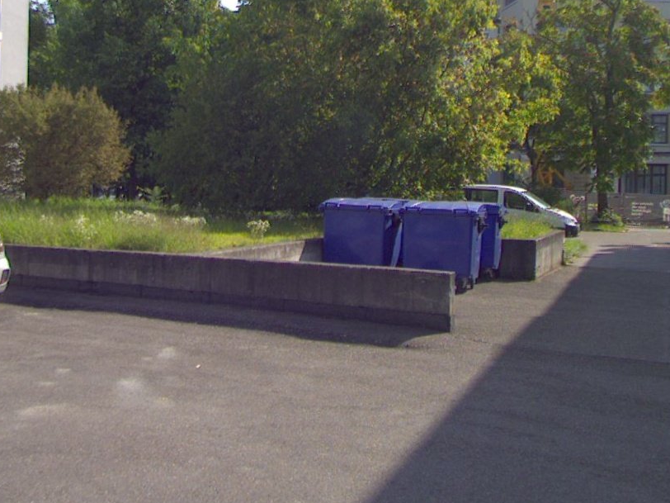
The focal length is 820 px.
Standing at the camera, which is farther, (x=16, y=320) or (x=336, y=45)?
(x=336, y=45)

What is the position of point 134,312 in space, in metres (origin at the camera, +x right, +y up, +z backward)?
(-2.23, -0.66, -8.98)

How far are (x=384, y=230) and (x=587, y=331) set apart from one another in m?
4.64

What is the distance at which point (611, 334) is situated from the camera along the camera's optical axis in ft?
30.7

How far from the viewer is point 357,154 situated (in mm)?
18596

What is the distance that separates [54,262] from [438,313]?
4.84 metres

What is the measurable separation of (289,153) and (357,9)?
3.26 metres

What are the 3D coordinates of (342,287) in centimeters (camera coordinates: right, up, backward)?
(5, -35, -883)

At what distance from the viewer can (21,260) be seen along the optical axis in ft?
33.6

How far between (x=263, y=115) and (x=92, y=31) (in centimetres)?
1848

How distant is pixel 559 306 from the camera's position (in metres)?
11.7

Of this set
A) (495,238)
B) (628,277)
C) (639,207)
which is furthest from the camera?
(639,207)

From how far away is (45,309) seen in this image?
9187 mm

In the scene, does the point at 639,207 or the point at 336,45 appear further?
the point at 639,207

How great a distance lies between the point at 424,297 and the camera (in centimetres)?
856

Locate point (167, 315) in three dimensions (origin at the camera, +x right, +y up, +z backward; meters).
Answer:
(-1.83, -0.68, -8.79)

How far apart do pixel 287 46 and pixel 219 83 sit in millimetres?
2139

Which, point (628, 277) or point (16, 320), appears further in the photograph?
point (628, 277)

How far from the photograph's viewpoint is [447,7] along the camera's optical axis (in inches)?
700

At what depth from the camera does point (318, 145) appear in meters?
18.2

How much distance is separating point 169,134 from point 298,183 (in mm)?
3116

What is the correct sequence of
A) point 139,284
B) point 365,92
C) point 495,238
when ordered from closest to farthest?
point 139,284
point 495,238
point 365,92

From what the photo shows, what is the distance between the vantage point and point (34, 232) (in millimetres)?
10812
